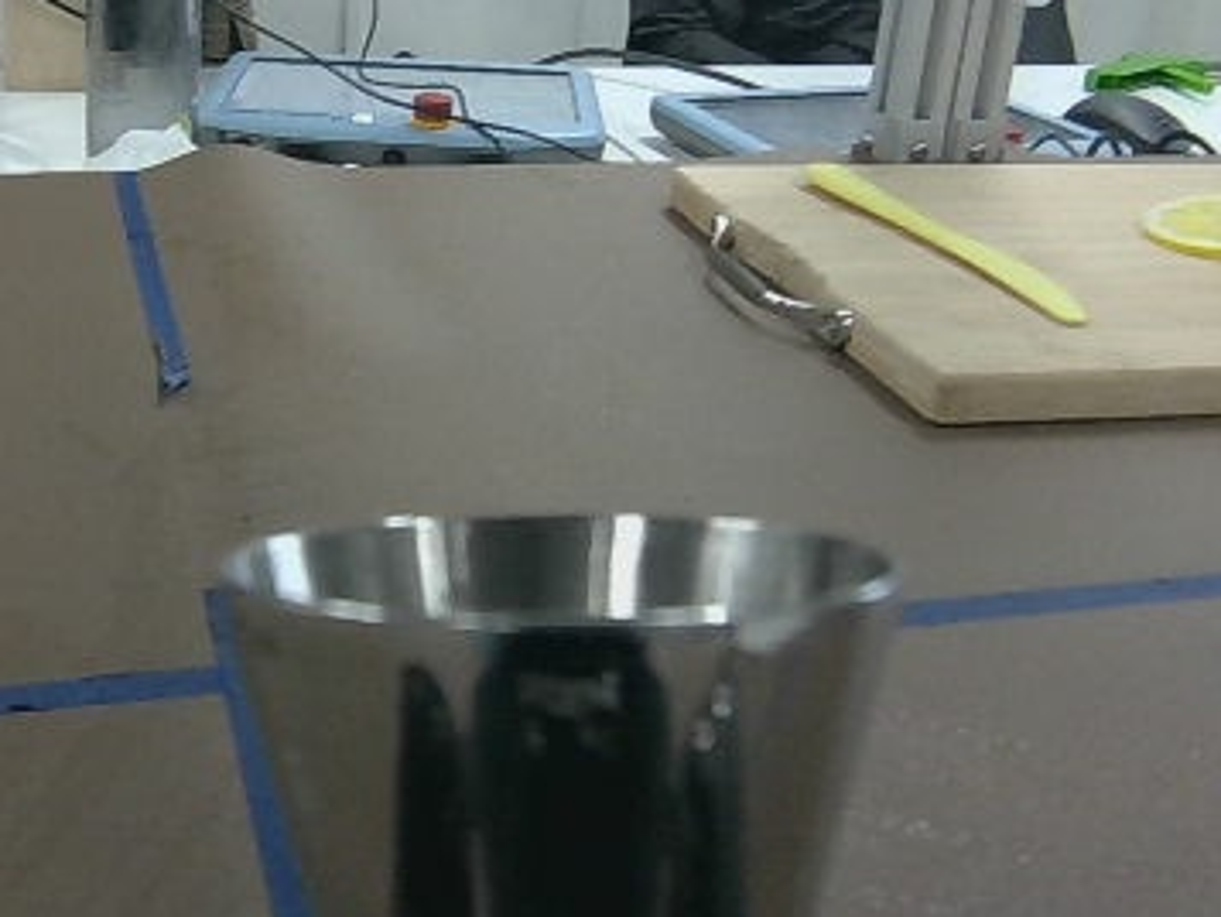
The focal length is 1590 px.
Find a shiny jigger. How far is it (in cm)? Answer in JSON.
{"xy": [559, 744], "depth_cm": 19.6}
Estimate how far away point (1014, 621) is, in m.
0.393
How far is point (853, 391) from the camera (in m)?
0.523
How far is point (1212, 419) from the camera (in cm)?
51.7
